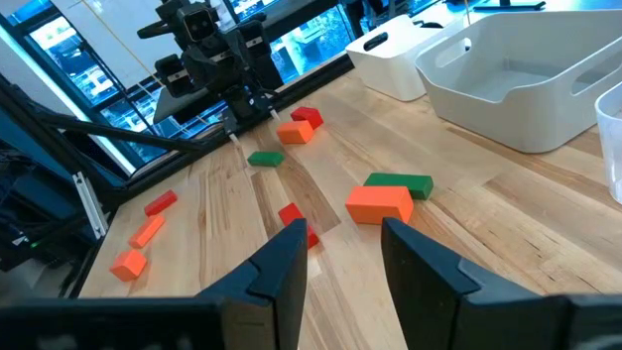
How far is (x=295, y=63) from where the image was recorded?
135.52 inches

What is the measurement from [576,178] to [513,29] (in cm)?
23.4

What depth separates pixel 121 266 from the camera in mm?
457

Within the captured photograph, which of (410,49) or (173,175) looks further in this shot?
(173,175)

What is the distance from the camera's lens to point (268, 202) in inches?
18.49

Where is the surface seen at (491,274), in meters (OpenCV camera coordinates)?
(0.038, 0.021, 0.066)

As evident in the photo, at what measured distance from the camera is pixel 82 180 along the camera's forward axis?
27.11 inches

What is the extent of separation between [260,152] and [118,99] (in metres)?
3.530

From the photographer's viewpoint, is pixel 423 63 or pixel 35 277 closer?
pixel 423 63

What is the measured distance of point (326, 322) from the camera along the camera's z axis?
0.906 ft

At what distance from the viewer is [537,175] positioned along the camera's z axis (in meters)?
0.297

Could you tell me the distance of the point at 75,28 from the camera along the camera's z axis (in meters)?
3.020

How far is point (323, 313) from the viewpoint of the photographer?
11.21 inches

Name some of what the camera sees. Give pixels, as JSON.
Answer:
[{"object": "red bar", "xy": [292, 219]}]

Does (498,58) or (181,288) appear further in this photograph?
(498,58)

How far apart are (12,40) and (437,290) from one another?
4.156m

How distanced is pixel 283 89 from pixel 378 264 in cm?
61.4

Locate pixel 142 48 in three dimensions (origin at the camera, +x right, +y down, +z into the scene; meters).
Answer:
(-1.659, -1.250, 3.168)
